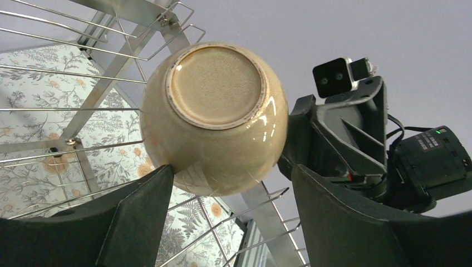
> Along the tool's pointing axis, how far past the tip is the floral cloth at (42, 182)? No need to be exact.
Approx. 5 in
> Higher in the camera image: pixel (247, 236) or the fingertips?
The fingertips
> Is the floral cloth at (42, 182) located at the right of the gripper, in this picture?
No
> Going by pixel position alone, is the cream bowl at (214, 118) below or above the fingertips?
Above
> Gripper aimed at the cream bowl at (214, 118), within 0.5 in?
No
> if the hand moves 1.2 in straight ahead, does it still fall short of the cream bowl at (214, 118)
No
